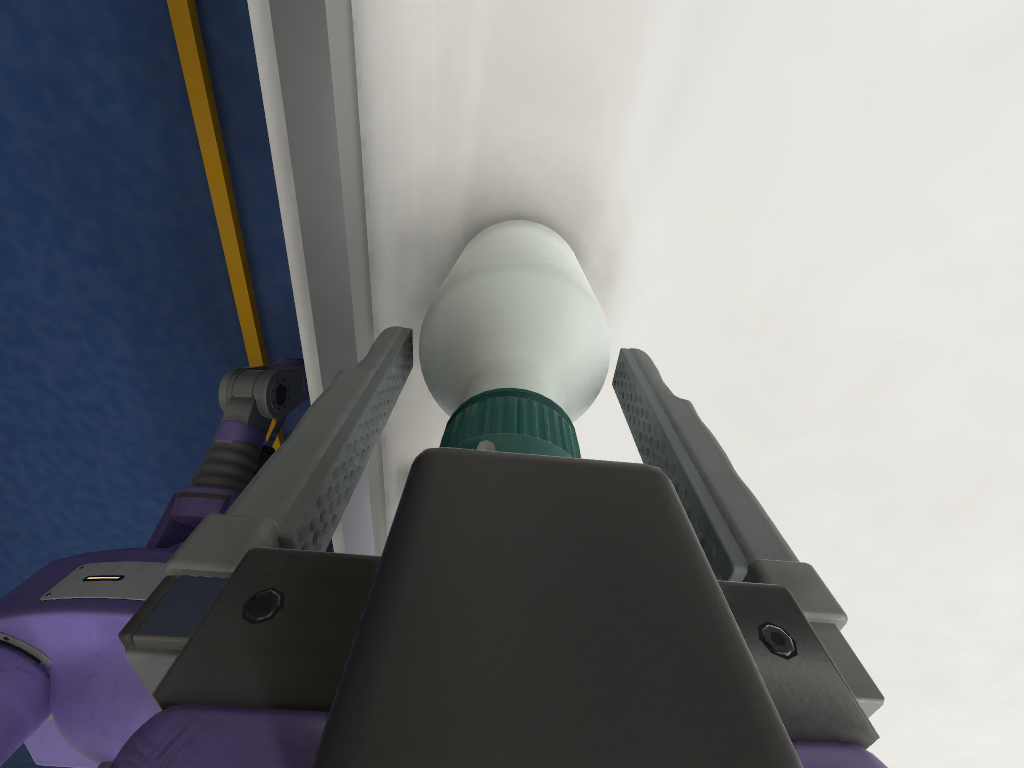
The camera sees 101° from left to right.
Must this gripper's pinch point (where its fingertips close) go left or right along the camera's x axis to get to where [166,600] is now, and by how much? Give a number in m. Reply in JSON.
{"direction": "left", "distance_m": 0.052}

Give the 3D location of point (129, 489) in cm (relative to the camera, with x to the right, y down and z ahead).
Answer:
(-136.3, 37.6, 149.9)

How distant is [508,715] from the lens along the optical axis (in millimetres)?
27

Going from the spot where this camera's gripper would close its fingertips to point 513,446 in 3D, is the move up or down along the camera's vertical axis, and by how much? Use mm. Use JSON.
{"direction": "down", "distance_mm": 22}

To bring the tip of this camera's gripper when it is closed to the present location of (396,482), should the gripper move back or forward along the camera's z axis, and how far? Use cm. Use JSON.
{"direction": "forward", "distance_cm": 12.3}

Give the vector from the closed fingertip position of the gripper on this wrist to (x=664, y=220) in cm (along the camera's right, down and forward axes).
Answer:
(7.4, -7.0, 3.9)

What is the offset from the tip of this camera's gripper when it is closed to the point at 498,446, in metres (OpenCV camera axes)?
(-0.004, 0.022, -0.095)

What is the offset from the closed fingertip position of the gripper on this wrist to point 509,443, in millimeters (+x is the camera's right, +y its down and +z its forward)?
(-2, 21, -95)

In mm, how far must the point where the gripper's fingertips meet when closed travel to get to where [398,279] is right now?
94

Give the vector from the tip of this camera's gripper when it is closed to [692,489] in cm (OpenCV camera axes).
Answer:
(4.0, 3.5, -7.1)

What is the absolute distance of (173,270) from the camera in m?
1.123

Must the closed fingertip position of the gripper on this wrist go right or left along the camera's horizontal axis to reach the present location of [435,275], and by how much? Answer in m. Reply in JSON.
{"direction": "left", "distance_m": 0.042}

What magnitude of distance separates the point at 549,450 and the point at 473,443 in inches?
0.54

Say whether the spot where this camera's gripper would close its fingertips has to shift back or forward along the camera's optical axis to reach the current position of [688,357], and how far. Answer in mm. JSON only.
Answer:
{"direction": "forward", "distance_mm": 74}

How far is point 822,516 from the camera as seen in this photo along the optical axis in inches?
11.76

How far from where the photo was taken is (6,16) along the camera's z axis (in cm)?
87.6

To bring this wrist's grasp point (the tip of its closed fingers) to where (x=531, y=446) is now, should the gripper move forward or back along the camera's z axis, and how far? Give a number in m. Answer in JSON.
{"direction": "back", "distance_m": 0.095}

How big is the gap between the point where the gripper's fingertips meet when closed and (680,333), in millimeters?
116
